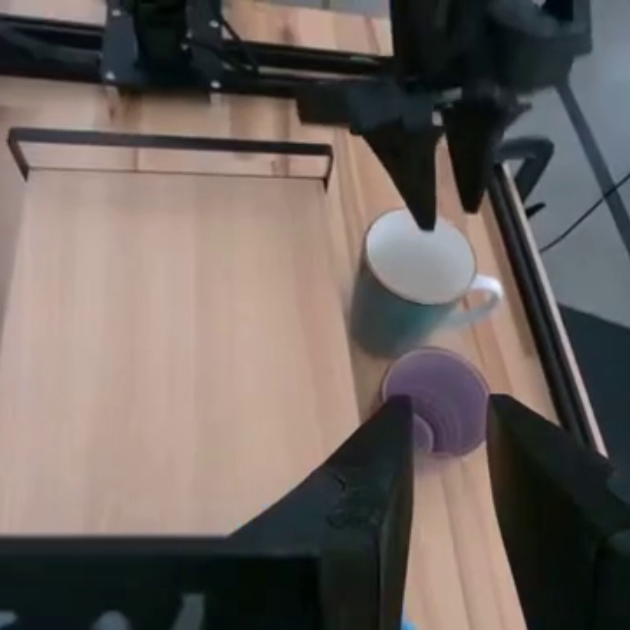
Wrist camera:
With x increasing rightward, is the step dx from the handle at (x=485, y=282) to the image centre positive?
A: no B: yes
-> A: no
A person stands in front of the camera, facing it. Which of their hands, left or right, is nearer to the handle?
A: right B: left
-> B: left
Assuming x increases rightward, does the teal mug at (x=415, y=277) have a smaller x-coordinate than the image's centre pixel?
A: no B: yes
-> A: no
Starting from the middle of the photo, should the arm slide right or left to touch the teal mug?
A: left B: right
-> B: right
